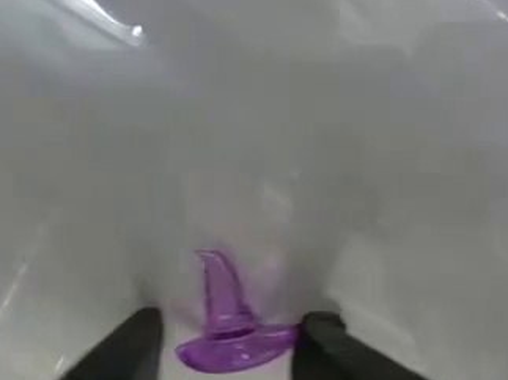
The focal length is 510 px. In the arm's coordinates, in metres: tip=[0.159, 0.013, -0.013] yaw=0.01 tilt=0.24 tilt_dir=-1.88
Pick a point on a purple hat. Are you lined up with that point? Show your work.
Purple hat: pixel (225, 321)
Going straight down, the gripper lands at: (236, 337)
Error right in the image ≈ -0.003 m
Error up in the image ≈ 0.008 m
Image right, in the arm's axes = (cos(yaw), sin(yaw)) = (cos(0.01), sin(0.01)) = (1.000, 0.010)
Image up, in the arm's axes = (-sin(yaw), cos(yaw)) = (-0.010, 1.000)
Move = error right * image right + error up * image up = -0.003 * (1.000, 0.010) + 0.008 * (-0.010, 1.000) = (-0.003, 0.008) m
New position = tip + move = (0.159, 0.013) + (-0.003, 0.008) = (0.156, 0.021) m
Distance to move = sqrt((-0.003)^2 + 0.008^2) = 0.009 m
Lined up (within 0.02 m)? 0.009 < 0.02, so yes
